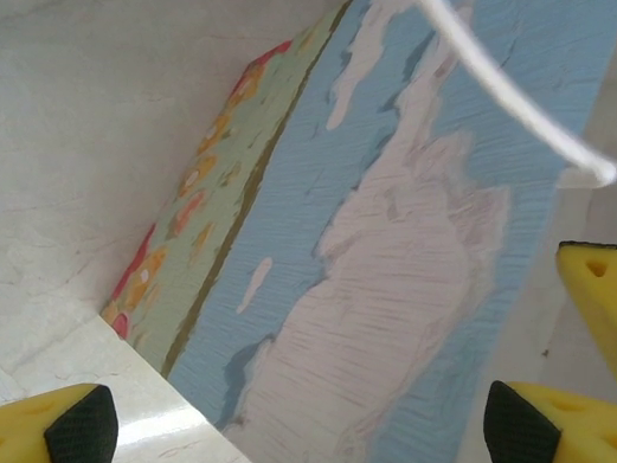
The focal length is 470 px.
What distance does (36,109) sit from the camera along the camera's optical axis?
0.27 metres

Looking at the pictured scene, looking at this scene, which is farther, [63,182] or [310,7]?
[310,7]

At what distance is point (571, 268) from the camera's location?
0.13 meters

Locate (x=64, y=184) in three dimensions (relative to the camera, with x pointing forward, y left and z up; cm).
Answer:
(27.6, 14.7, 2.9)

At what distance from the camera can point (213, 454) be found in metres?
0.33

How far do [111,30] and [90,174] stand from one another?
9.4cm

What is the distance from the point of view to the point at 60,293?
27.5cm

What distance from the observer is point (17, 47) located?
261mm

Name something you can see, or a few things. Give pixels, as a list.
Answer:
- white handle [493,75]

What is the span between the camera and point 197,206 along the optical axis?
0.846ft

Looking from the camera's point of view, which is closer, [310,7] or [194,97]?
[194,97]

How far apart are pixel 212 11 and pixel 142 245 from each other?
0.17 metres

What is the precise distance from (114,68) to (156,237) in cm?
11.2

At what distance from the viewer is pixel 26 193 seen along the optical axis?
264 millimetres

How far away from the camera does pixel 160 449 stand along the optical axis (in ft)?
1.02

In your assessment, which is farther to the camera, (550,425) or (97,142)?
(97,142)

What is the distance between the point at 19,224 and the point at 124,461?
0.16m

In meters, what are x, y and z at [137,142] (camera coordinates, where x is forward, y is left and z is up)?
(0.300, 0.111, 0.058)
